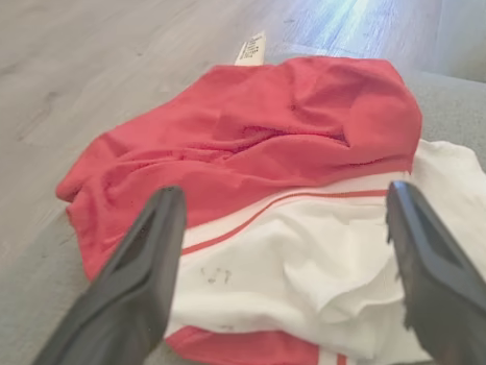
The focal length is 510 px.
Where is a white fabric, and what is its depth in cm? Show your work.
Pixel: (289, 270)
Edges: (373, 176), (399, 363)
Size in pixels = √((399 - 373)² + (363 - 176)²) = 189 px
True size ≈ 8.8 cm
Depth = focal length · true size / size in pixels = 510 · 8.8 / 189 = 23.7 cm
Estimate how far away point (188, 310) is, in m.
0.21
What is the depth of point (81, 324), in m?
0.07
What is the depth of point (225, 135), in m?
0.30
